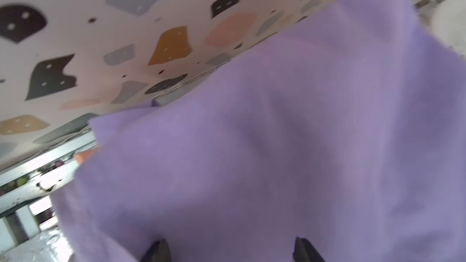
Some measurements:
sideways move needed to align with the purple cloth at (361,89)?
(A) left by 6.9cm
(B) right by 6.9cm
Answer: B
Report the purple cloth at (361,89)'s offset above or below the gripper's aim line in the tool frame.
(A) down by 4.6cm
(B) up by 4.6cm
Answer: B
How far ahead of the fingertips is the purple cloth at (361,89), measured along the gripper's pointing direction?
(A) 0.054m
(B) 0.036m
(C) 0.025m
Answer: A
